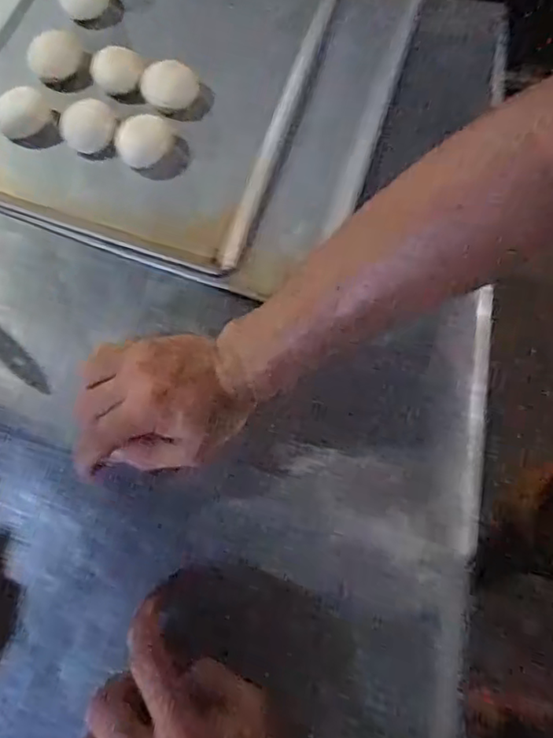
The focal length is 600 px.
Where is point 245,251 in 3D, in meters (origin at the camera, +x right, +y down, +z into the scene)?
(-0.030, -0.106, 0.522)

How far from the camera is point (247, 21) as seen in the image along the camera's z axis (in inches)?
23.45

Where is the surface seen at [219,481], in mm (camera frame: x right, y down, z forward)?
(-46, 77, 458)

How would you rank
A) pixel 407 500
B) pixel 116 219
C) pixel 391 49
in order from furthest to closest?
pixel 391 49 > pixel 116 219 > pixel 407 500

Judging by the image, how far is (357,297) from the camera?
392 millimetres

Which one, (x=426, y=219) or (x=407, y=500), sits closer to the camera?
(x=426, y=219)

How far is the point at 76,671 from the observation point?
419mm

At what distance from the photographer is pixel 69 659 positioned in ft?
1.382

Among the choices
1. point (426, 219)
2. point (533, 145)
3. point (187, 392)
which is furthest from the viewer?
point (187, 392)

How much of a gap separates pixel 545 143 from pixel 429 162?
66 millimetres

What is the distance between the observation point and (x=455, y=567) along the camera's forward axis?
1.496 ft

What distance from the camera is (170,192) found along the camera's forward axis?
0.535 meters

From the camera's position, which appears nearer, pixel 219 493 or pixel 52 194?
pixel 219 493

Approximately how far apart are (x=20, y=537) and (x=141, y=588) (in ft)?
0.306

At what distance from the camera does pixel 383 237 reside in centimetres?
38.3

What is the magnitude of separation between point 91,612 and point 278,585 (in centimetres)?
12.8

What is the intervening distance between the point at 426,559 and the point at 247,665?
0.447 feet

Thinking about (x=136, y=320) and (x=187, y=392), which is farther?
(x=136, y=320)

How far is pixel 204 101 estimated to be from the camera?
56.3cm

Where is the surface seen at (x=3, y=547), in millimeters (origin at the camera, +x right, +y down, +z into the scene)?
(-198, 126, 428)

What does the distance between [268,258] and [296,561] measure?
23.6 cm

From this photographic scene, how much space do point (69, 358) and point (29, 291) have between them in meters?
0.076

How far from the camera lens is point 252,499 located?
0.458 metres
